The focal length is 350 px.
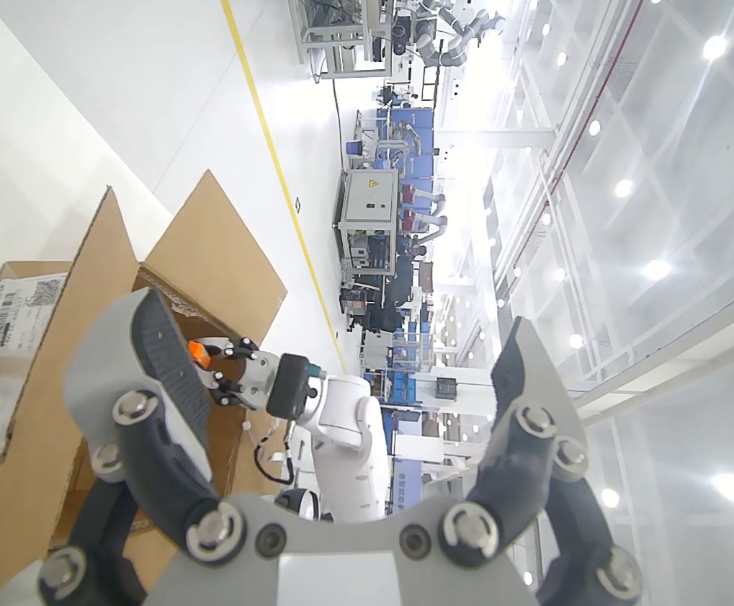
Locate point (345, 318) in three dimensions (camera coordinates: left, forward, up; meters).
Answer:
(0.372, 5.886, -0.267)

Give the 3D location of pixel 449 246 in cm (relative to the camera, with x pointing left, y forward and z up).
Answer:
(-163.4, 695.2, 112.2)

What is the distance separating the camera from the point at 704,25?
3001 millimetres

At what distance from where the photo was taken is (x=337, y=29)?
2.95 m

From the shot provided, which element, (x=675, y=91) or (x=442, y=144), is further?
(x=442, y=144)

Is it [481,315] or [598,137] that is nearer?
[598,137]

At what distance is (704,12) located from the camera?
9.740 feet

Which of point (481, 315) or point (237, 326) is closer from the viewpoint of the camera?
point (237, 326)

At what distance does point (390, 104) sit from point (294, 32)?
11.926 ft

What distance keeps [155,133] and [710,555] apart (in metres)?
5.17

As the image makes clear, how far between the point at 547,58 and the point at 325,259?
5.03 metres

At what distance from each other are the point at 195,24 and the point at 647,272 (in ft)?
15.85

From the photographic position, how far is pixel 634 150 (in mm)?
4115

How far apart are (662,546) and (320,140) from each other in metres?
5.65

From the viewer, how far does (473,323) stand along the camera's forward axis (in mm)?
6884

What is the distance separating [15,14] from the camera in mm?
745

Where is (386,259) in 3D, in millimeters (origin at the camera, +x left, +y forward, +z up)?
(-305, 5522, 689)

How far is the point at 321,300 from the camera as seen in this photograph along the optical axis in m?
4.28

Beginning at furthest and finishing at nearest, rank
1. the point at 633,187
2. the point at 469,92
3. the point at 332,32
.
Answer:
the point at 469,92, the point at 633,187, the point at 332,32

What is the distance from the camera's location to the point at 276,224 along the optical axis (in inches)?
107.49

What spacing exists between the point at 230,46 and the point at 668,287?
15.060 ft

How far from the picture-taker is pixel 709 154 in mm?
3122

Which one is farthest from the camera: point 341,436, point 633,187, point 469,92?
point 469,92
